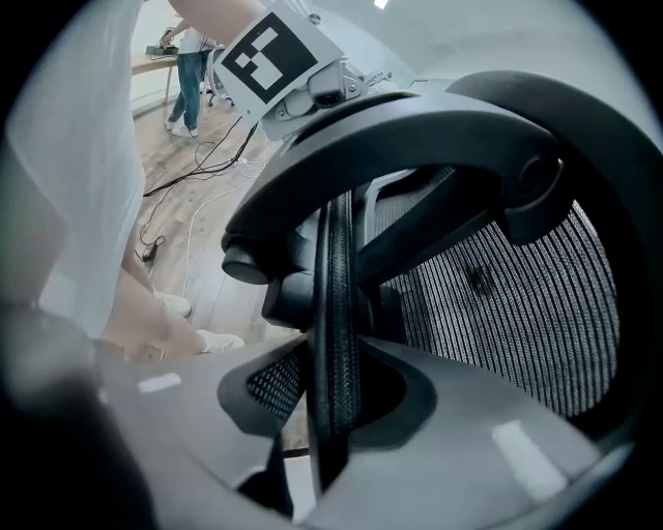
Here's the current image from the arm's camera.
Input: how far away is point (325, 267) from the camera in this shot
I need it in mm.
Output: It's 99 mm away.
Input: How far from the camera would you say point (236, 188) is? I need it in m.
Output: The depth is 1.190 m.
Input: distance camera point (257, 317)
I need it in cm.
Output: 93.3 cm or so.
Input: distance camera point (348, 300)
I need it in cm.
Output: Estimated at 9.3 cm.
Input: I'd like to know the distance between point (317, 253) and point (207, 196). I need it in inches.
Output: I get 57.5 in.
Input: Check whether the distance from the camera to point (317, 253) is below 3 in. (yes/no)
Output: No.
